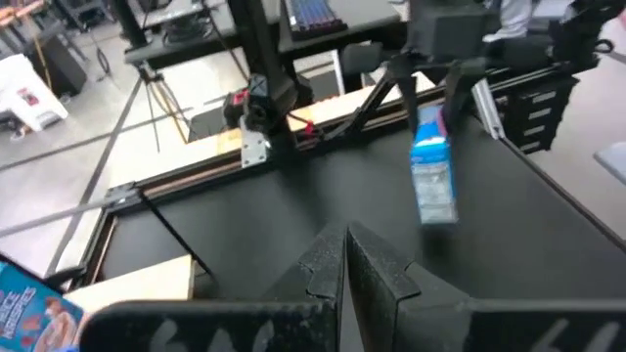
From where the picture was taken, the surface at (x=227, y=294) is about 17.4 in away.
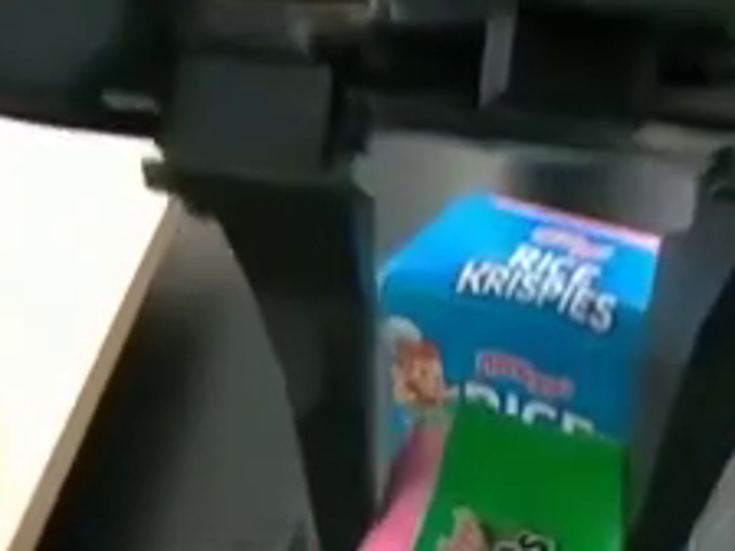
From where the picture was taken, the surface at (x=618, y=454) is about 6.7 in away.
